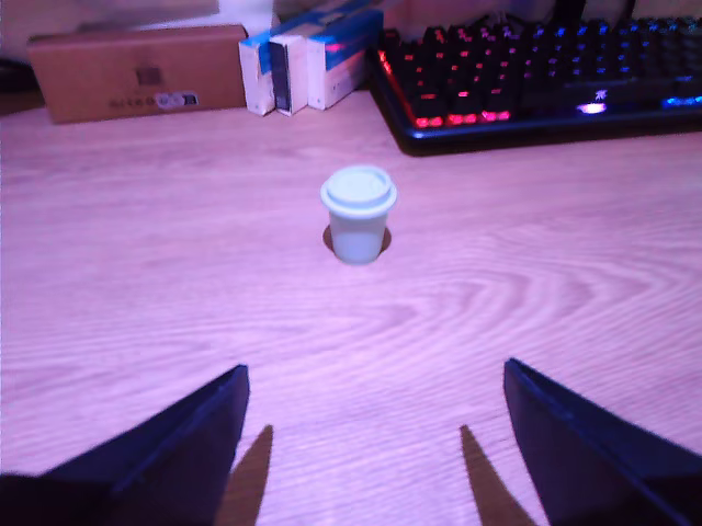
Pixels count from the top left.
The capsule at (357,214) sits 23 cm from the camera.
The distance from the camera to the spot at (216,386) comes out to 11 cm.
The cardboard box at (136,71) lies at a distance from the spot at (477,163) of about 25 cm.
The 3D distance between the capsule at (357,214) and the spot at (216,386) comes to 13 cm.
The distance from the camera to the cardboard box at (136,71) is 35 cm.
